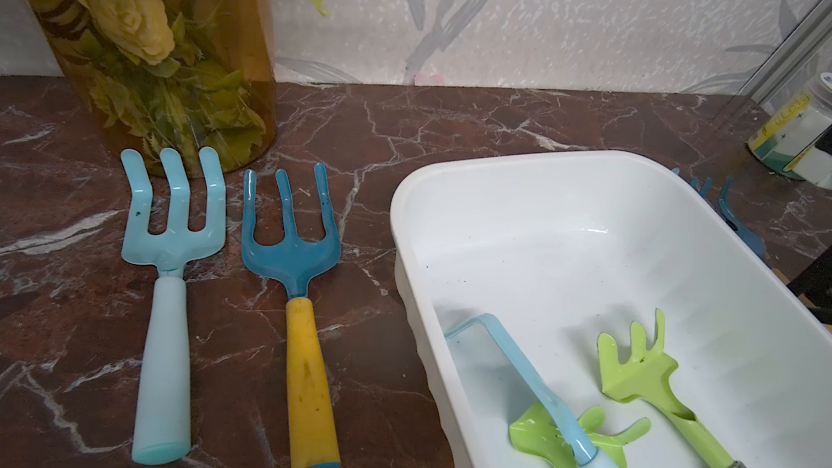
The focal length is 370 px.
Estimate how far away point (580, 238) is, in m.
0.332
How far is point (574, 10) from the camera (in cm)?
45.3
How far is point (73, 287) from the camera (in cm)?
23.6
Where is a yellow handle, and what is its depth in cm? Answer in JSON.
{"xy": [314, 435], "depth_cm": 19.2}
